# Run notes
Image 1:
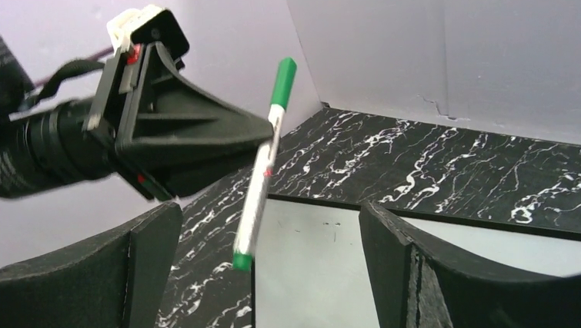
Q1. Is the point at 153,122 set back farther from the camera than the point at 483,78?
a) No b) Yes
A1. a

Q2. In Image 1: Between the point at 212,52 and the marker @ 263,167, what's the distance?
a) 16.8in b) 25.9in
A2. b

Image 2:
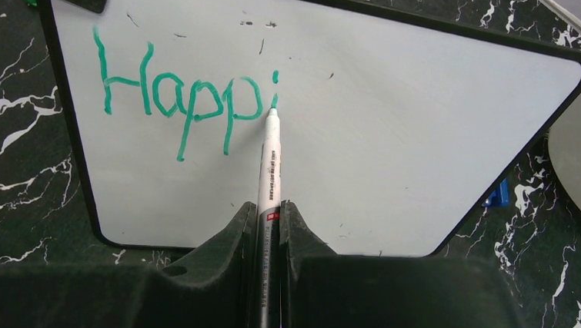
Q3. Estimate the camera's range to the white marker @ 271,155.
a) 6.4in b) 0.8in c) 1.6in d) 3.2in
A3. a

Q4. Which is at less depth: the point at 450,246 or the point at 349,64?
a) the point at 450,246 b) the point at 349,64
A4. b

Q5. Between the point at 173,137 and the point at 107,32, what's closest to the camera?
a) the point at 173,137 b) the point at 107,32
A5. b

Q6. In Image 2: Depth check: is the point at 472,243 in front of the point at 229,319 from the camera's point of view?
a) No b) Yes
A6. a

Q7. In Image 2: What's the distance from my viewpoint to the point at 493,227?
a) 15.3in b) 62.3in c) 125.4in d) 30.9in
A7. a

